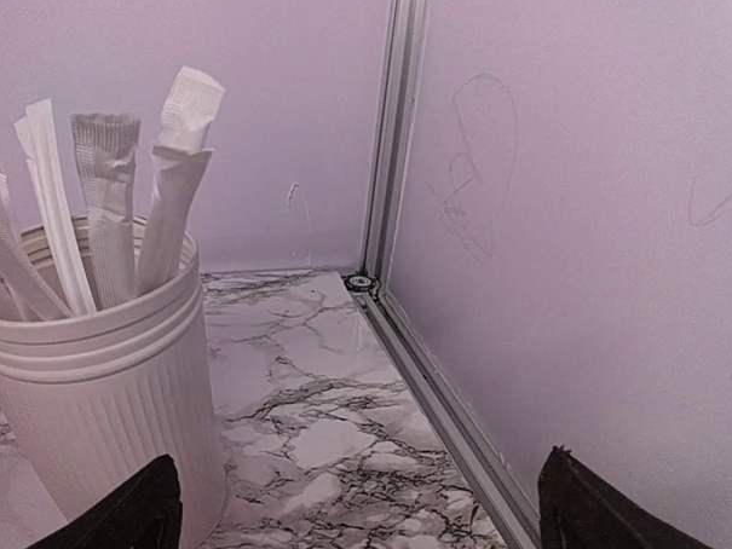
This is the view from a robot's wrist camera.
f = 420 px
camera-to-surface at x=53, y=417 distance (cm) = 11.0
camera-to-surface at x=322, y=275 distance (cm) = 48.8
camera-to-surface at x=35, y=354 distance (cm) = 9.9
